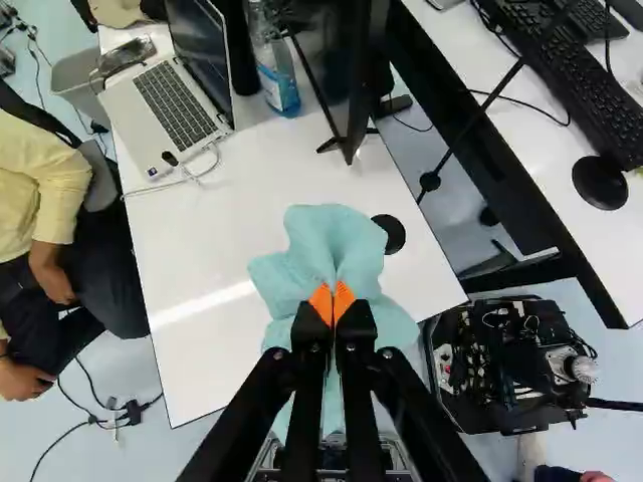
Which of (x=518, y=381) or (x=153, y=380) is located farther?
(x=153, y=380)

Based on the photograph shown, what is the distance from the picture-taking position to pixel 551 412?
3.186ft

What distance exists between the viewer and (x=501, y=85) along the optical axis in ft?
1.113

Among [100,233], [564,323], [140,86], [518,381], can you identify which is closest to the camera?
[140,86]

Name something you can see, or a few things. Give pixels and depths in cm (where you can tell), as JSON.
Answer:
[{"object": "mouse", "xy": [601, 183], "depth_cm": 34.8}, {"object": "bottle", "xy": [276, 90], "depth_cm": 51.3}, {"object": "white desk", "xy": [186, 346], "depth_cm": 45.7}, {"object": "green towel", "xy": [335, 239]}, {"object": "open laptop", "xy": [206, 139], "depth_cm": 55.7}]

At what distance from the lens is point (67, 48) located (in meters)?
1.699

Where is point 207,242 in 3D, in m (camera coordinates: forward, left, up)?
(0.508, 0.259, 0.015)

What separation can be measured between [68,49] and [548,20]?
9.550ft

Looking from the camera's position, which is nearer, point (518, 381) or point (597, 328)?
point (518, 381)

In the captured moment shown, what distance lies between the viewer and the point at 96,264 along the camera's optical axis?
0.671 m

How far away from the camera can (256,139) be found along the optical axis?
0.570m

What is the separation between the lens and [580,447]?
1.044m

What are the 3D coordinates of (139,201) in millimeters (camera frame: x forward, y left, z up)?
(532, 426, 108)

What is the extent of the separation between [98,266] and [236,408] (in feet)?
2.767

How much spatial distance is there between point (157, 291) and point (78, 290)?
1.313ft

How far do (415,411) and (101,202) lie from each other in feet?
2.744

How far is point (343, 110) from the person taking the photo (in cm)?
41.2

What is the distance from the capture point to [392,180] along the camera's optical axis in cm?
54.1
